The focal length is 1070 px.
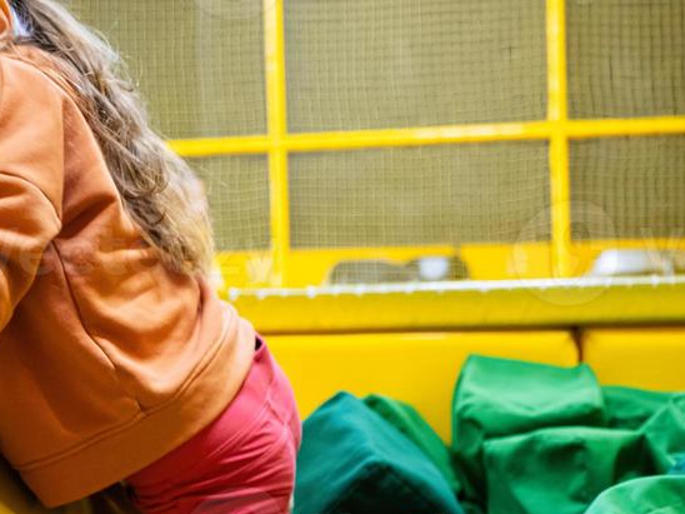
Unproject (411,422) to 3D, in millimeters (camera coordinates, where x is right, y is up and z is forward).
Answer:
(106, -255, 1640)

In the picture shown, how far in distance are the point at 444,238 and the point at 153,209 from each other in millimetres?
3671

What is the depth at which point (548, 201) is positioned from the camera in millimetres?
4565

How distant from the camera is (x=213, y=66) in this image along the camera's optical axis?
4790 mm

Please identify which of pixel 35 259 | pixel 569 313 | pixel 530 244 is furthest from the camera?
pixel 530 244

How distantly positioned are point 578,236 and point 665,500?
349cm

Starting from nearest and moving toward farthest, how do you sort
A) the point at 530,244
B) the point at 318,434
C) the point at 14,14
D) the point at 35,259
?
1. the point at 35,259
2. the point at 14,14
3. the point at 318,434
4. the point at 530,244

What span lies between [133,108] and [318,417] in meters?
0.61

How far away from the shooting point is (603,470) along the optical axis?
1.52m

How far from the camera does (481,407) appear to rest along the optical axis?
1.64m

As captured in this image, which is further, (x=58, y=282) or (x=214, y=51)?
(x=214, y=51)

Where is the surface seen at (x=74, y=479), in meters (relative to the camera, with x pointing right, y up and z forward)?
(-0.25, -0.21, 0.99)

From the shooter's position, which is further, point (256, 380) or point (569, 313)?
point (569, 313)

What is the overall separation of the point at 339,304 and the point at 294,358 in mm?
125

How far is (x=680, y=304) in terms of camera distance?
6.18ft

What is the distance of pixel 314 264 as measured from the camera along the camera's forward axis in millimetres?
4711

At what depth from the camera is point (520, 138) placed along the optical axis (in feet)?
15.0

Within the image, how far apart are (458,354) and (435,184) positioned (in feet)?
9.26

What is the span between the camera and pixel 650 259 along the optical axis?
4.37 m

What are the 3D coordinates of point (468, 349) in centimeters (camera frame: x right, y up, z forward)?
(22, -17, 191)

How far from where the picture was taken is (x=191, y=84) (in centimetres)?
480

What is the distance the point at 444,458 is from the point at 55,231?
95cm

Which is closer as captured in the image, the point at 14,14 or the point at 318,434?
the point at 14,14
